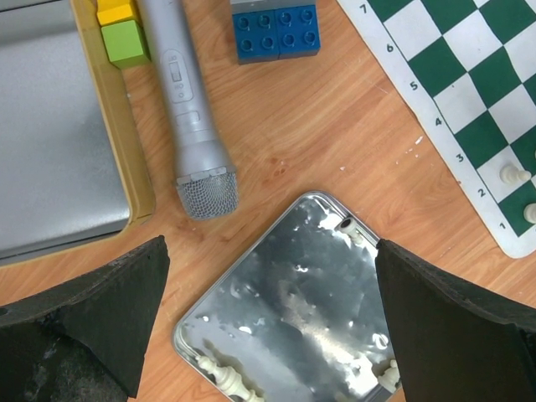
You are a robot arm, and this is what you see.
Query: Work out how far left or right the blue block at (x=296, y=18) is from the claw.
Result: Measured sideways from the fingers, the position of the blue block at (x=296, y=18) is 1.7 cm right.
Query: Is the shiny silver tray at (x=287, y=322) on the gripper's right or left side?
Result: The lateral correction needed for the shiny silver tray at (x=287, y=322) is to the right.
Query: Give the horizontal offset in the image from the fingertips to the board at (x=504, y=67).
Result: The off-center distance of the board from the gripper centerline is 19.5 cm right.
